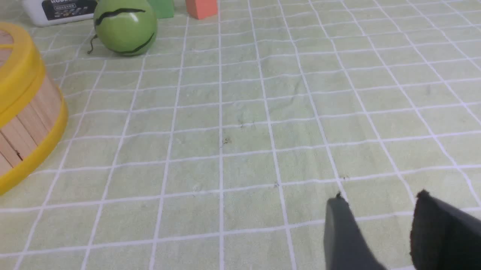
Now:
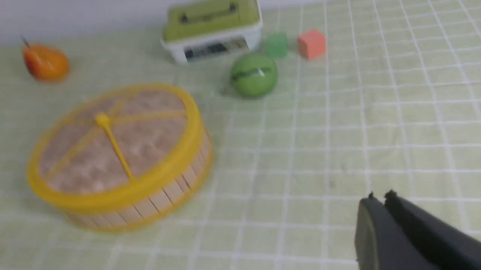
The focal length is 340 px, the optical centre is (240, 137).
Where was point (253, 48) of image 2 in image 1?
hidden
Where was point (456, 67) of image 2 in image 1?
[352, 21]
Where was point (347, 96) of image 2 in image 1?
[242, 51]
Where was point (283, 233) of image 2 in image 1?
[160, 205]
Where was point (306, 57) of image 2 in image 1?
[196, 17]
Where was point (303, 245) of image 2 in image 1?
[188, 217]
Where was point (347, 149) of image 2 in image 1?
[244, 102]
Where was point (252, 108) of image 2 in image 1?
[127, 67]
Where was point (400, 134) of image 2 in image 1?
[303, 84]
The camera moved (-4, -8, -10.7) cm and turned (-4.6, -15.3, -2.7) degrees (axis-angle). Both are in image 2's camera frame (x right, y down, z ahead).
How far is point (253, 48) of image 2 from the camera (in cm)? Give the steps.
In image 1: hidden, so can't triangulate
Estimated depth ≈ 64.6 cm
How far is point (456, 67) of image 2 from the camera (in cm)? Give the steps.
In image 1: (352, 21)
Lens distortion: small
Without the rotation = (352, 21) rotated by (4.6, 15.3, 2.7) degrees = (479, -21)
Parallax in y = -21 - 67 = -88 px
Pixels from centre = -21 - 137 = -158 px
Depth = (focal length × move down - pixels from centre × move ahead) / parallax = (340 × (-8) - (-158) × (-10.7)) / (-88) = (-2720 - 1690.6) / (-88) = -4410.6 / (-88) = 50.1 cm
